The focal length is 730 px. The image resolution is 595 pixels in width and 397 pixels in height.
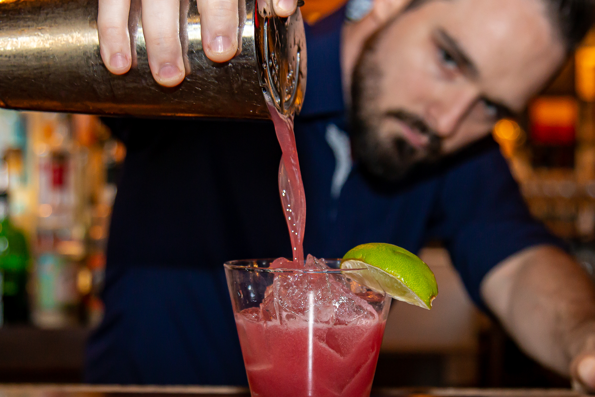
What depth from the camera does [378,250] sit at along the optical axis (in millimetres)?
787

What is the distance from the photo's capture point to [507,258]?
1693mm

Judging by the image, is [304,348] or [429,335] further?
[429,335]

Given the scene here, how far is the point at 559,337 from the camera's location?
145 centimetres

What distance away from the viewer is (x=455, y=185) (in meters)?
1.86

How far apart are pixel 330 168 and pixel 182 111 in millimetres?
880

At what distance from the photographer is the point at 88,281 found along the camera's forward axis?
2.50 meters

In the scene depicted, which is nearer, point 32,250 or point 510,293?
point 510,293

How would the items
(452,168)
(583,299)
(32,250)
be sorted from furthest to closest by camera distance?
(32,250), (452,168), (583,299)

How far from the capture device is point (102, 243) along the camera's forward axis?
2.54m

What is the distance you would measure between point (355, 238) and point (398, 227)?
15 centimetres

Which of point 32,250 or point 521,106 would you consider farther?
point 32,250

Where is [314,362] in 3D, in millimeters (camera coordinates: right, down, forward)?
(18, 177, 786)

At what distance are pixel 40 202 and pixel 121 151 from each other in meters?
0.34

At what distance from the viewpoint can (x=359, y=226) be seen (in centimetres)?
174

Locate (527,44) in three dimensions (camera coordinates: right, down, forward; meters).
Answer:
(0.49, -0.33, 1.56)

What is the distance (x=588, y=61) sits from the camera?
4.98 metres

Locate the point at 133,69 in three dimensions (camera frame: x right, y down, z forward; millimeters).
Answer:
(-187, -148, 836)

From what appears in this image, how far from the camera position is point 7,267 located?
7.62 ft

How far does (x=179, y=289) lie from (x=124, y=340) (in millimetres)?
177

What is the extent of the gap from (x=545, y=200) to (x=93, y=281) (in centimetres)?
277

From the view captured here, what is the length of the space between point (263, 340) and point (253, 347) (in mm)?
23

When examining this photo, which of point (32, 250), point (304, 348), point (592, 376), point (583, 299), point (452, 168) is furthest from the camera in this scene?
point (32, 250)
